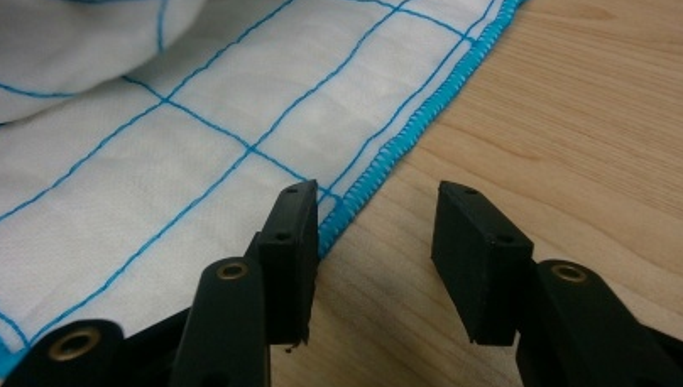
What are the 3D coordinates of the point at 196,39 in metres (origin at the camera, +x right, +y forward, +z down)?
(-0.066, 0.168, -0.070)

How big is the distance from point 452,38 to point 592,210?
9.2 centimetres

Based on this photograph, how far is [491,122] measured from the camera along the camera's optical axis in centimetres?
13.7

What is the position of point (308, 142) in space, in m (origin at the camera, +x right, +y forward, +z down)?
(-0.012, 0.136, -0.019)

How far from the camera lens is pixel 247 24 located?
172 millimetres

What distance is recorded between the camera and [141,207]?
0.411 feet

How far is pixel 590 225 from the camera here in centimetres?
11.5

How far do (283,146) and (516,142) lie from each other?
0.277ft

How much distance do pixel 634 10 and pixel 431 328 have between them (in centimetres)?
17.5

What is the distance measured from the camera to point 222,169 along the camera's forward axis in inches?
5.18

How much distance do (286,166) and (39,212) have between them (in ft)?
0.28

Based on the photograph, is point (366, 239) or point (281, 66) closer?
point (366, 239)

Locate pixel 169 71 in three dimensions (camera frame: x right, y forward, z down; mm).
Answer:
(-74, 158, -53)

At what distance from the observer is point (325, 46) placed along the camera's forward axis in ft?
0.53

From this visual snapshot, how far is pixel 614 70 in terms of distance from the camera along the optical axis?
148mm

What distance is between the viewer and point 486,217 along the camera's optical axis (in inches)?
2.93

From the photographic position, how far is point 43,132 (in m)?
0.14

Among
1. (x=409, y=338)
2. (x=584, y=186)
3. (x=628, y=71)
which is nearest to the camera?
(x=409, y=338)

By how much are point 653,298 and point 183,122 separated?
0.544 feet

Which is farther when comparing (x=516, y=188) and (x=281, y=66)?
(x=281, y=66)

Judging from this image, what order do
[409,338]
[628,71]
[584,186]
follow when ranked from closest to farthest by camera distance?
[409,338]
[584,186]
[628,71]
